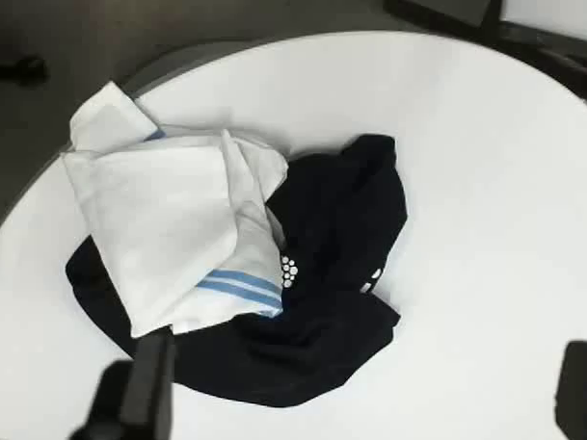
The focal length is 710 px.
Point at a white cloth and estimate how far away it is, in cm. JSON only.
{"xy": [161, 220], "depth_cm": 69.6}
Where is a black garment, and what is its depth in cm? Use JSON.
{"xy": [276, 359], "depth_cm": 79.8}
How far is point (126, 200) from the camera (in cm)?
69.3
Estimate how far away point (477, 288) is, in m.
0.866
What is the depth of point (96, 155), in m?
0.701
